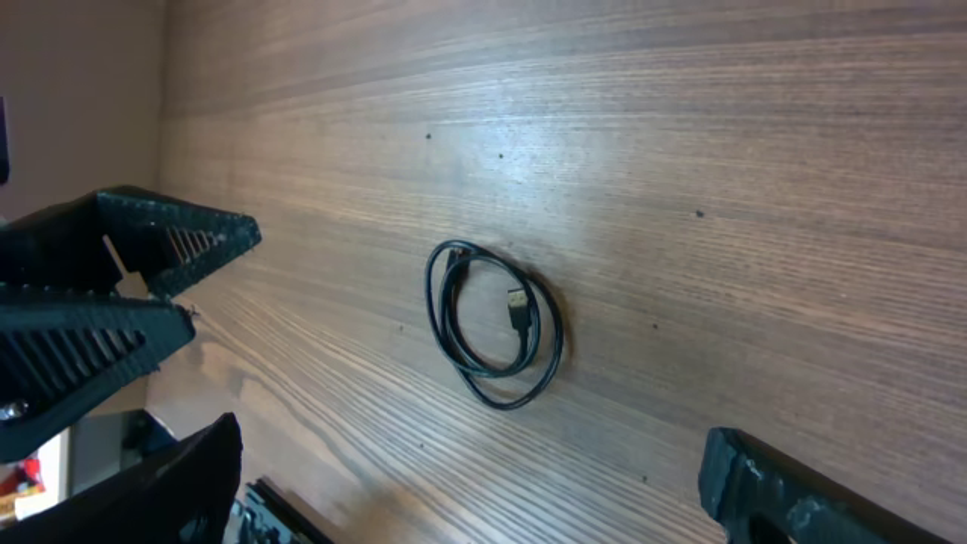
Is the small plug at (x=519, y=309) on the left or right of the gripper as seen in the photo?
right

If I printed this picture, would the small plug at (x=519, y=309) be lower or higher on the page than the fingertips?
higher

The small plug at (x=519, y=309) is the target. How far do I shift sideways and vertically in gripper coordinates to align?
right by 2.7 centimeters, down by 9.7 centimeters

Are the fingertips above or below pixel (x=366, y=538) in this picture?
above

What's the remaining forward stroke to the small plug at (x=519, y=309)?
23.2 centimeters

